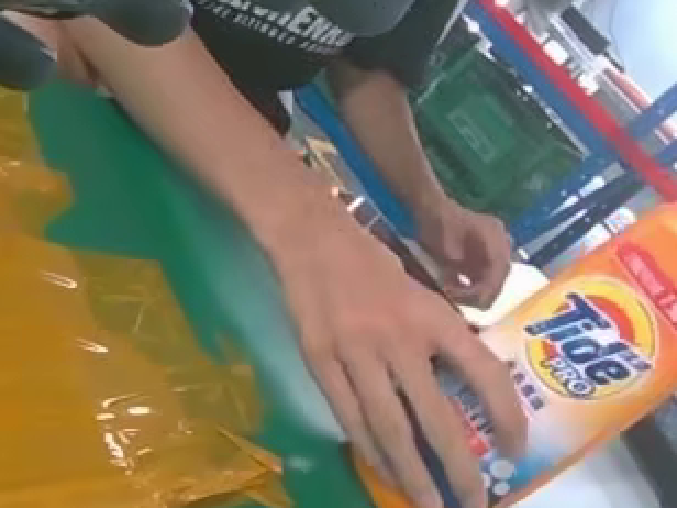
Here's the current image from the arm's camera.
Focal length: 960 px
(1) Let me know the depth of the spot at (427, 493). Answer in cm.
Solution: That's 53.2 cm.
(2) How far does the spot at (379, 313) sit from the spot at (383, 405) (cm)?
Solution: Roughly 4.9 cm in a straight line.
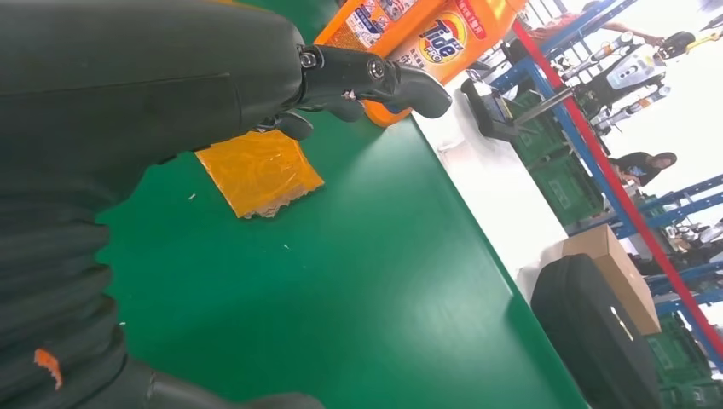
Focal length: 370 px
(3) Let me know the depth of the spot at (589, 337). Answer in cm.
Solution: That's 63.6 cm.
(4) How far does the spot at (589, 337) sit from the spot at (344, 43) (cm)?
Solution: Roughly 63.0 cm in a straight line.
